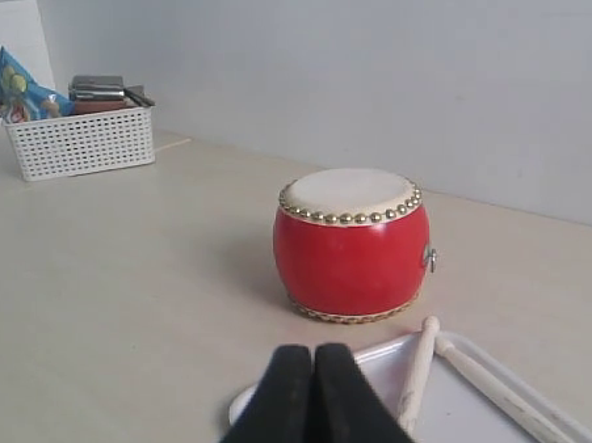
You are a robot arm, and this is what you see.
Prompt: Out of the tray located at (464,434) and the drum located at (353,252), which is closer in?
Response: Closer: the tray

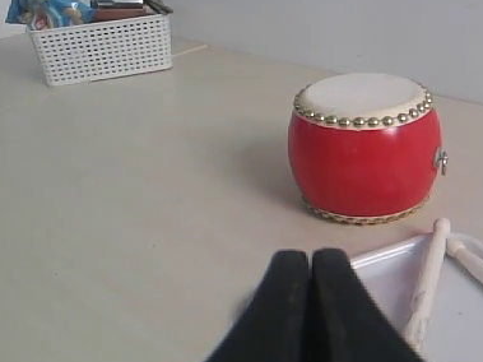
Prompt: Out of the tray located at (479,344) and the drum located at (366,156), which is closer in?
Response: Closer: the tray

